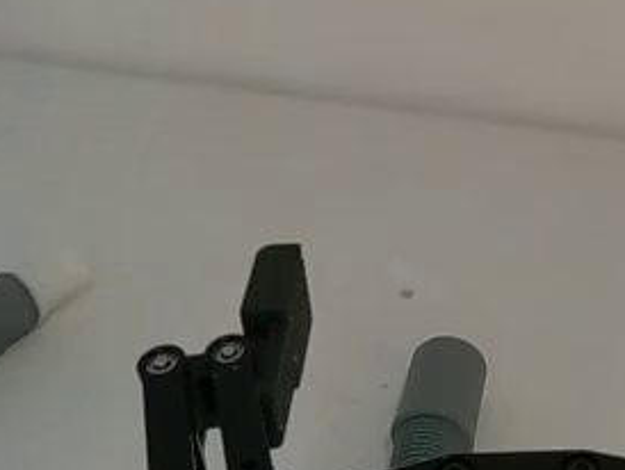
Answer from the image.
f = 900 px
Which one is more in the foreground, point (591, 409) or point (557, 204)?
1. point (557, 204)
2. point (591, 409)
2
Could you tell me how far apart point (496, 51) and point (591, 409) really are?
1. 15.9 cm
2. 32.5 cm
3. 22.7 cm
3
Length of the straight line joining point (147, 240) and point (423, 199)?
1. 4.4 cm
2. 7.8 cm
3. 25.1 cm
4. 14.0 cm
4
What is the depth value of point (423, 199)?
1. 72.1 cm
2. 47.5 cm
2
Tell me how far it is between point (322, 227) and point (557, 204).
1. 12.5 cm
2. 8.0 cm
1
